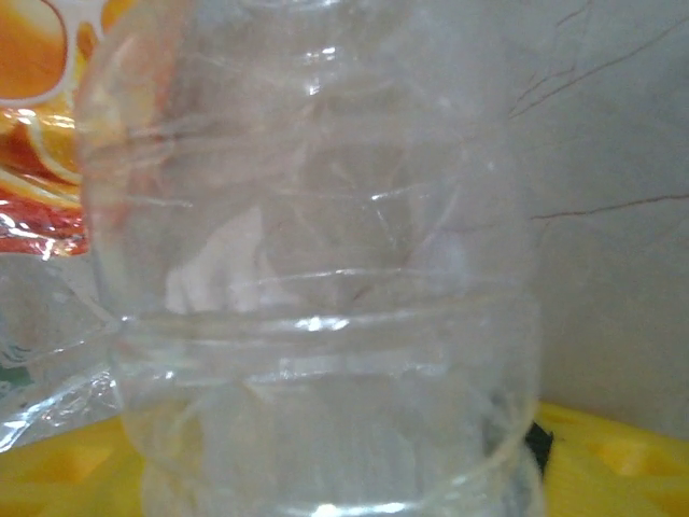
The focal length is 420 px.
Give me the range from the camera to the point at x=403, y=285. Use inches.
3.6 inches.
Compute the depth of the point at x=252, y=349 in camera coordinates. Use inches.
4.1 inches.
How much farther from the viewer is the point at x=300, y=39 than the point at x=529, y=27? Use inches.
0.9 inches.
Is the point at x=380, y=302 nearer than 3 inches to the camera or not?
Nope.
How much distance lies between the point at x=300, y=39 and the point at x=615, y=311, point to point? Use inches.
3.3 inches.
